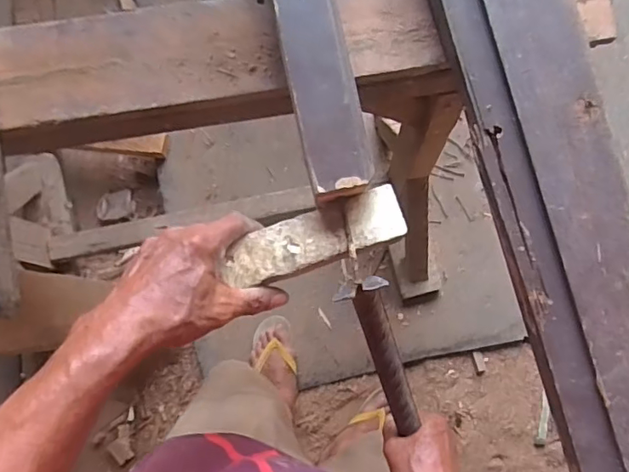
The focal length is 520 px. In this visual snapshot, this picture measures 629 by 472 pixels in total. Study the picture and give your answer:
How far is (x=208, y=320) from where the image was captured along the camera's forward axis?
412 mm

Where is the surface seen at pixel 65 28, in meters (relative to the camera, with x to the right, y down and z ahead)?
(-0.256, -0.216, 0.584)

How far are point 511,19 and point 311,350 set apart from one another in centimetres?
91.9

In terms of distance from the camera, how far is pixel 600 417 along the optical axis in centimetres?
46.8

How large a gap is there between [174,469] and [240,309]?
0.22 metres

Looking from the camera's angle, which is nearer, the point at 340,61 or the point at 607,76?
the point at 340,61

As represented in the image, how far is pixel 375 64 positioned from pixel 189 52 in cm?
20.0

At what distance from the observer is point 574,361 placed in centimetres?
47.8

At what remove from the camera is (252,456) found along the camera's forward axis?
1.824 feet

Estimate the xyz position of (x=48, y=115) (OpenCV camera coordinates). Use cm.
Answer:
(-27.0, -12.3, 57.1)

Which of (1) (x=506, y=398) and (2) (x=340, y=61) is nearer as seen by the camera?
(2) (x=340, y=61)

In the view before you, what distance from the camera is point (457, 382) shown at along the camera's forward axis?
4.024 ft

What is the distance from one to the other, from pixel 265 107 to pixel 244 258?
0.23 meters

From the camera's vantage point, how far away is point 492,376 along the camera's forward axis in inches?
48.32

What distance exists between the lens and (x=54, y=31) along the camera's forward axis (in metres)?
0.59

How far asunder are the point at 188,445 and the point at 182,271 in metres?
0.26

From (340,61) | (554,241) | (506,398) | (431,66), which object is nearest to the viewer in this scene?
(340,61)

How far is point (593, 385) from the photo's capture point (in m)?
0.47

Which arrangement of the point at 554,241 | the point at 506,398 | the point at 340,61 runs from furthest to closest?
the point at 506,398 > the point at 554,241 > the point at 340,61

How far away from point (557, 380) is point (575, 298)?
83 mm

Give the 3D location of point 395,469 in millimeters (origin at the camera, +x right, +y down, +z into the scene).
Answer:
(89, 257, 551)

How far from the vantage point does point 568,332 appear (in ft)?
1.58
